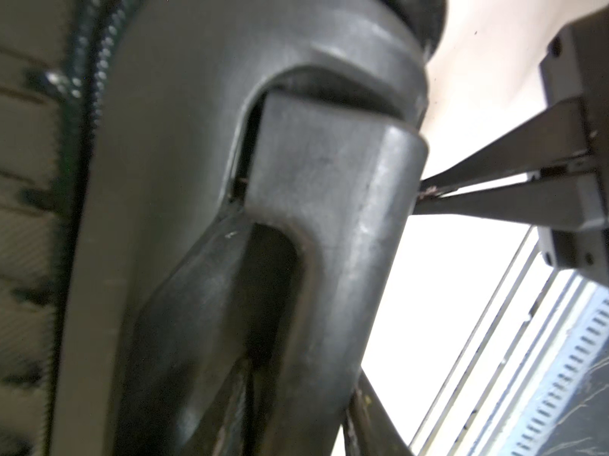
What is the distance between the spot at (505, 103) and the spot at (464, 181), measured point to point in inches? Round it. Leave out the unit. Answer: 7
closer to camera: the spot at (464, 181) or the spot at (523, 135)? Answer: spot at (523, 135)
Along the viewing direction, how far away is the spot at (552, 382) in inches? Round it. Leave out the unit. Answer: 11
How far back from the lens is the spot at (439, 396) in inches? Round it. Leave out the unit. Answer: 11
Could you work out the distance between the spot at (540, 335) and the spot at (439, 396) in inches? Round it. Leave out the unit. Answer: 5
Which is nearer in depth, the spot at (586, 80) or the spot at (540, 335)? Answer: spot at (586, 80)
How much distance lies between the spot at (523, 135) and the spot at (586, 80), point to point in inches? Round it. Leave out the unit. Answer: 1
